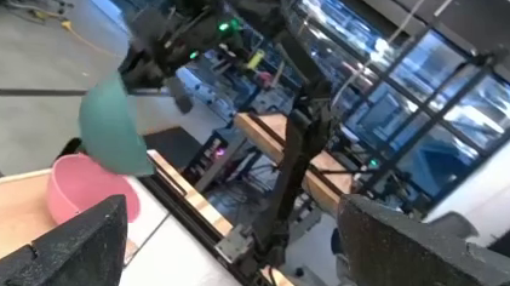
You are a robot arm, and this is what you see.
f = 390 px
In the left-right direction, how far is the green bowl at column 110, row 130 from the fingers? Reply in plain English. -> I'd say 0.131 m left.
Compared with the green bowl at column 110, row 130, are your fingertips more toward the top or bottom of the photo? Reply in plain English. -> The fingertips are closer to the bottom edge than the green bowl at column 110, row 130.
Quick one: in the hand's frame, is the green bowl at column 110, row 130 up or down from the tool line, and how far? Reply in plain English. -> It's 0.108 m down.
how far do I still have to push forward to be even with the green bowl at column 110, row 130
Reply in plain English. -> 0.408 m in the pointing direction.
